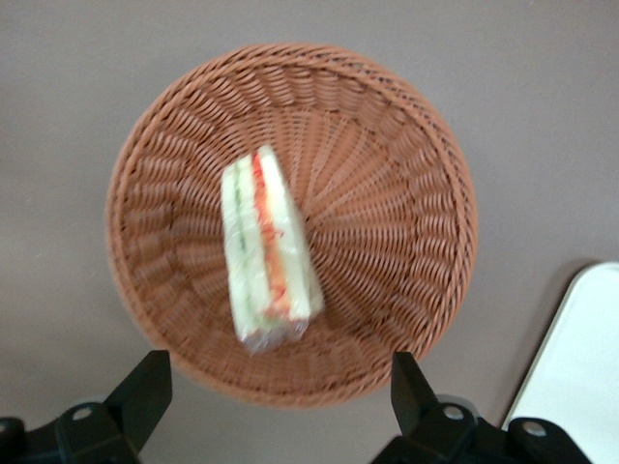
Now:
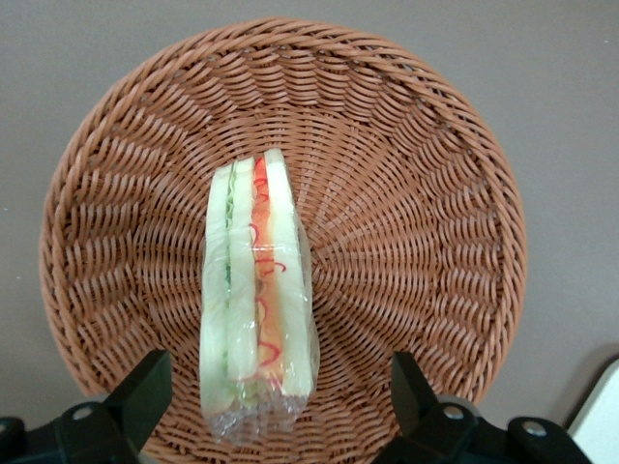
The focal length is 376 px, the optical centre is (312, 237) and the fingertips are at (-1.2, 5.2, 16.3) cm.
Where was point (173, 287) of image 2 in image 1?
[206, 265]
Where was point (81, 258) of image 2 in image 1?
[136, 252]
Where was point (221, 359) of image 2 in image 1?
[245, 301]
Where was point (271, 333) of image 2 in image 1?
[277, 279]
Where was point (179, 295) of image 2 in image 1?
[211, 270]
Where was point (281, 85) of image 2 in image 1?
[262, 94]
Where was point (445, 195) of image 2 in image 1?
[408, 158]
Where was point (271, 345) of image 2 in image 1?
[278, 287]
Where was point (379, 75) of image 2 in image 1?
[335, 75]
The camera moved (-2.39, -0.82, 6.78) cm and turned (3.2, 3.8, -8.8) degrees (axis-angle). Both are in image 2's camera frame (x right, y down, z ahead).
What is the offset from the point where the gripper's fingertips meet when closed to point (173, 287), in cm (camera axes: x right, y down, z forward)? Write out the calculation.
Same point in image 1: (206, 265)
Lens distortion: small
Without the rotation = (206, 265) rotated by (-3.2, -3.8, 8.8) degrees = (173, 268)
Shift in y = 268 - 287 = -19 px
Pixels from centre = 268 - 237 = 31 px
Depth = (focal length * move down - pixels from centre * move ahead) / shift = (376 * (-0.82) - 31 * 6.78) / (-19) = (-308.32 - 210.18) / (-19) = -518.5 / (-19) = 27.3 cm
Right of the camera = (x - centre x) * depth / focal length = (173 - 312) * 27.3 / 376 = -10.1 cm
Down from the camera = (y - centre y) * depth / focal length = (287 - 237) * 27.3 / 376 = 3.6 cm
Offset = (right, down, depth) - fingertips = (-10.1, 3.6, 27.3) - (-1.2, 5.2, 16.3) = (-8.9, -1.6, 11.0) cm
Would the fingertips close on that exact spot? no
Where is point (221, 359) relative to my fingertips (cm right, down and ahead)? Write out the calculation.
Same point in image 1: (245, 301)
Lens distortion: small
Without the rotation = (245, 301) rotated by (-3.2, -3.8, 8.8) degrees = (207, 311)
Shift in y = 311 - 359 = -48 px
Pixels from centre = 311 - 237 = 74 px
Depth = (focal length * move down - pixels from centre * move ahead) / shift = (376 * (-0.82) - 74 * 6.78) / (-48) = (-308.32 - 501.72) / (-48) = -810.04 / (-48) = 16.9 cm
Right of the camera = (x - centre x) * depth / focal length = (221 - 312) * 16.9 / 376 = -4.1 cm
Down from the camera = (y - centre y) * depth / focal length = (359 - 237) * 16.9 / 376 = 5.5 cm
Offset = (right, down, depth) - fingertips = (-4.1, 5.5, 16.9) - (-1.2, 5.2, 16.3) = (-2.9, 0.3, 0.6) cm
Would the fingertips close on that exact spot? maybe
